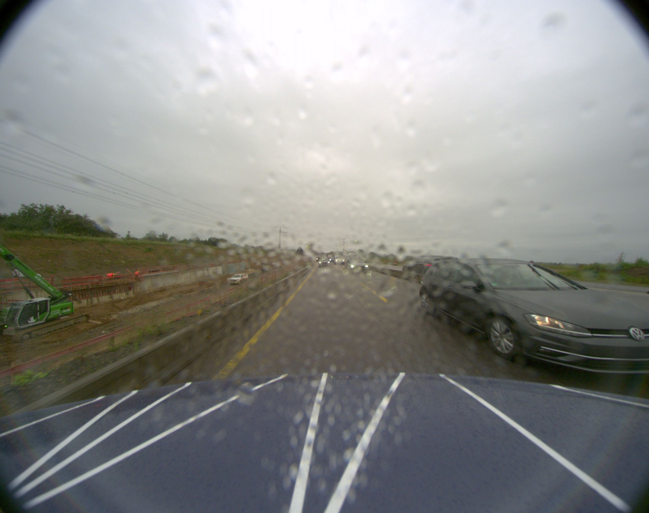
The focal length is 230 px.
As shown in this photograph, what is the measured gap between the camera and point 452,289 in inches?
182

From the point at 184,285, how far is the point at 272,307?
41.2 meters

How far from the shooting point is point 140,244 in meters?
48.3

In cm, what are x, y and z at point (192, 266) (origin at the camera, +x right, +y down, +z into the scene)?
(-3076, 161, 5258)

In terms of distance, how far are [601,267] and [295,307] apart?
87.0 feet

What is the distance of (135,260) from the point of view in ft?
138

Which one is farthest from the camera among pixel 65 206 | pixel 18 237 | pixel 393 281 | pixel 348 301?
pixel 65 206

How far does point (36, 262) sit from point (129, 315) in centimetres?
1775

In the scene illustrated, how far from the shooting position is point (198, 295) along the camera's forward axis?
31383 millimetres

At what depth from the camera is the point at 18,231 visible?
3227 centimetres

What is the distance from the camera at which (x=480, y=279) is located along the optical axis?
17.7 ft

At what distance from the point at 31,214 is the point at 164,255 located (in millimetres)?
23900

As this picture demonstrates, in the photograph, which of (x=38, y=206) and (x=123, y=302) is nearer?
(x=123, y=302)

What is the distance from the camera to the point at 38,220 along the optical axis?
4098 centimetres

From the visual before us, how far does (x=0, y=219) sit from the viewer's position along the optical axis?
43782 millimetres

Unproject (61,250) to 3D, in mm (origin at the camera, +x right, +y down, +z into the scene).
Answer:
(-37845, -1230, 32632)

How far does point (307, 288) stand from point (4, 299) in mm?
30821

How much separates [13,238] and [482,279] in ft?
165

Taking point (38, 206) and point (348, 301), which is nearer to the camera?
point (348, 301)

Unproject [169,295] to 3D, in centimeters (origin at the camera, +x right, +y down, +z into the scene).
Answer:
(-2188, 513, 3194)

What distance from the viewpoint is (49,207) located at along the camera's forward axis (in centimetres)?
4640

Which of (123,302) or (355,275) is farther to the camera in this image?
(123,302)

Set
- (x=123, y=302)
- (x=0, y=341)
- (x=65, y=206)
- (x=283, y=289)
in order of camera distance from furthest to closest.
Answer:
(x=65, y=206), (x=123, y=302), (x=0, y=341), (x=283, y=289)
